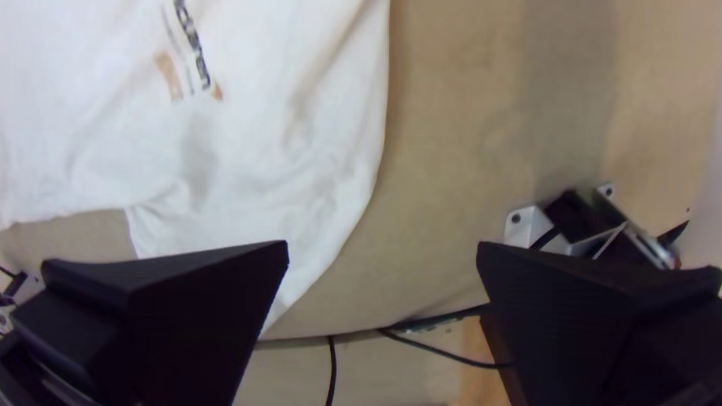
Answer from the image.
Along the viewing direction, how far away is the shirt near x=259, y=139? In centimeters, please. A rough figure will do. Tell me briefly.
About 20 cm.
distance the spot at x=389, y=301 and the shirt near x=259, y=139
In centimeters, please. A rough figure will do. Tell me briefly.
Roughly 18 cm.
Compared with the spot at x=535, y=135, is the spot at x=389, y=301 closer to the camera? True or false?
false
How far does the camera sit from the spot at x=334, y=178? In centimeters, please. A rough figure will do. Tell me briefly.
21 cm.
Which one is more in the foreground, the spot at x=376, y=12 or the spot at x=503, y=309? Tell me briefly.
The spot at x=503, y=309, by the look of it.
